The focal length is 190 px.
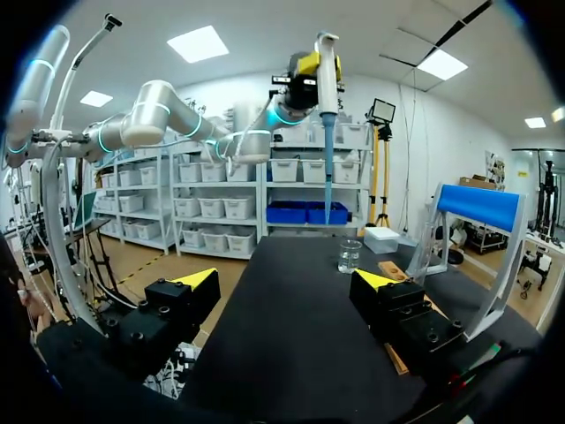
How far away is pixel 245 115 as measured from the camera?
0.422m

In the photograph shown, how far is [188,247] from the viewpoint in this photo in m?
2.150

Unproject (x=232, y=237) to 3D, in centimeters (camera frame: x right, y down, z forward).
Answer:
(-60.8, 35.2, 204.0)

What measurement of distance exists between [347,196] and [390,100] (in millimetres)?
1660

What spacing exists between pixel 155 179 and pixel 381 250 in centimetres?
263.0

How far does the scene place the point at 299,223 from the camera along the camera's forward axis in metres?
1.915

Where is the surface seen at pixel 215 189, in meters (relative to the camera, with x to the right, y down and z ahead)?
(-0.989, -0.234, 2.490)

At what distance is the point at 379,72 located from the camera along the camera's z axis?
1944 mm

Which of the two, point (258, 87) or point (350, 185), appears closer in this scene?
point (350, 185)

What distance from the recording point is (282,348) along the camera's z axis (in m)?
0.238

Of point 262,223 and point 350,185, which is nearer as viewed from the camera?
point 350,185

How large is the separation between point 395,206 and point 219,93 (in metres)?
3.090

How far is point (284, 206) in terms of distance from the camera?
2.266 meters

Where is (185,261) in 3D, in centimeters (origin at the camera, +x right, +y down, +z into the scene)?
(-126.5, 69.2, 203.6)

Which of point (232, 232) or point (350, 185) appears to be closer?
point (350, 185)

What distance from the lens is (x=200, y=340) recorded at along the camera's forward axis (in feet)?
2.970

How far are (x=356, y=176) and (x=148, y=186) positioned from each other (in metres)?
2.581

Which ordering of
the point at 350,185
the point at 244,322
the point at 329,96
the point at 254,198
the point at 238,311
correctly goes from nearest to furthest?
the point at 329,96
the point at 244,322
the point at 238,311
the point at 350,185
the point at 254,198

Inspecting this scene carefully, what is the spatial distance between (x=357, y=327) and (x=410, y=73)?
9.986 ft

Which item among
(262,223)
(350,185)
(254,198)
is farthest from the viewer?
(254,198)

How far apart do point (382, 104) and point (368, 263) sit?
64.38 inches

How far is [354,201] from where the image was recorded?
7.863 ft

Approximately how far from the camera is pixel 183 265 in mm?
1911
